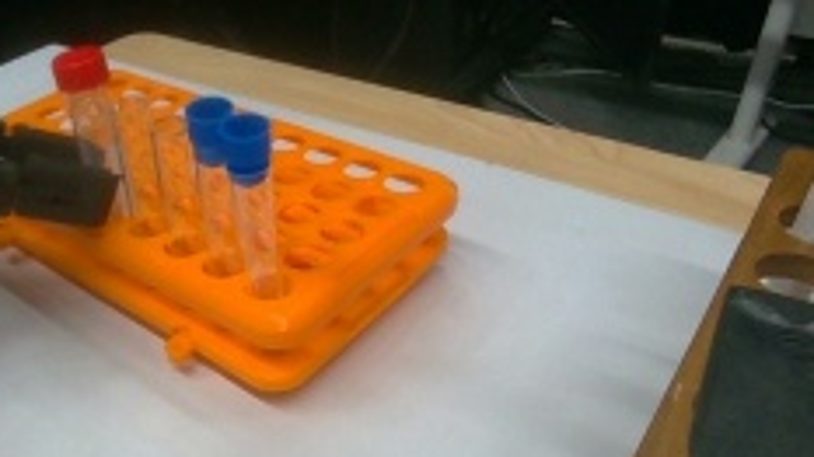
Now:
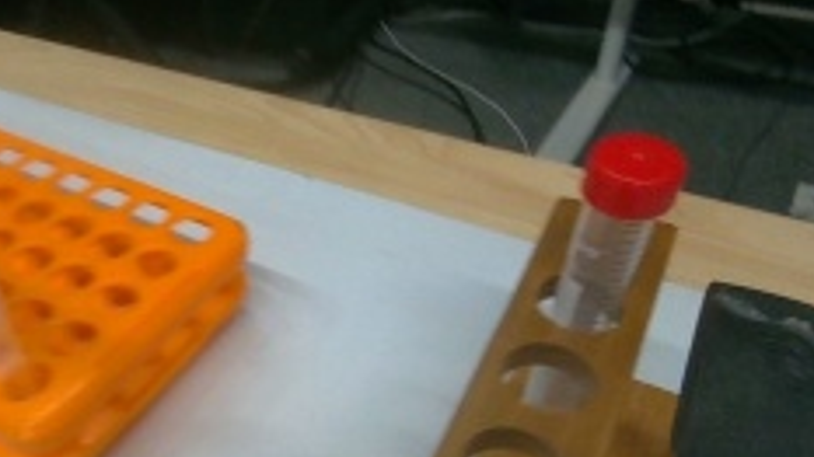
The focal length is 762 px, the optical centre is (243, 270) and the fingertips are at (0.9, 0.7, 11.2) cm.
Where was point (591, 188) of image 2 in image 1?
out of view
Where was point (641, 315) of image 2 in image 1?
out of view
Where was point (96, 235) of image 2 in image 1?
[310, 184]
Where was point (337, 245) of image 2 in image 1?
[523, 221]
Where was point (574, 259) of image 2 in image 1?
out of view
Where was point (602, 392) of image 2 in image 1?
out of view
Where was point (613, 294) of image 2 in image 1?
out of view
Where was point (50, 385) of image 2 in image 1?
[293, 291]
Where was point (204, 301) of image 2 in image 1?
[411, 248]
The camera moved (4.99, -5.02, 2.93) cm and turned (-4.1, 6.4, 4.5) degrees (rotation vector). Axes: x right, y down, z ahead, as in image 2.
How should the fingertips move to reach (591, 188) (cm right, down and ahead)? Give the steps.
Same point in image 1: out of view, so can't triangulate
Depth by eye: about 17.9 cm
Right of the camera = (x - centre x) * depth / focal length = (591 - 243) * 17.9 / 762 = 8.2 cm
Down from the camera = (y - centre y) * depth / focal length = (188 - 270) * 17.9 / 762 = -1.9 cm
Offset = (right, down, depth) - fingertips = (8.2, -1.9, 17.9) - (0.9, 0.7, 11.2) = (7.3, -2.6, 6.7) cm
Between the fingers? no
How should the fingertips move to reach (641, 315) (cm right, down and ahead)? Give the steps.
Same point in image 1: out of view, so can't triangulate
Depth by eye: about 20.1 cm
Right of the camera = (x - centre x) * depth / focal length = (641 - 243) * 20.1 / 762 = 10.5 cm
Down from the camera = (y - centre y) * depth / focal length = (315 - 270) * 20.1 / 762 = 1.2 cm
Offset = (right, down, depth) - fingertips = (10.5, 1.2, 20.1) - (0.9, 0.7, 11.2) = (9.6, 0.5, 8.9) cm
Between the fingers? no
